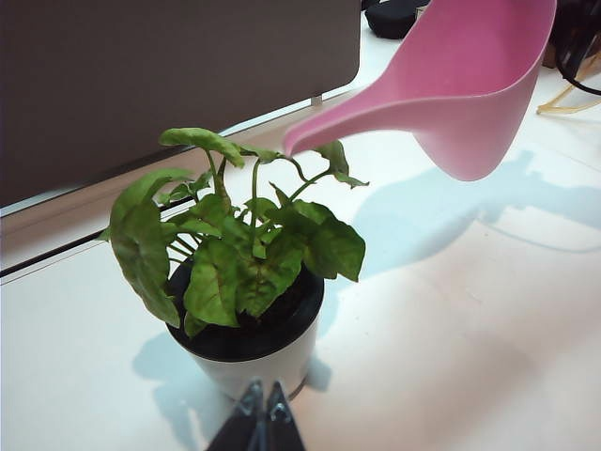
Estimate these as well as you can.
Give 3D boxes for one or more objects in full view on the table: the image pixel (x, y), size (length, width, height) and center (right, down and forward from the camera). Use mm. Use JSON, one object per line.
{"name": "potted green plant", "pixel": [240, 288], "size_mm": [499, 162, 273], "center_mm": [-89, -56, 465]}

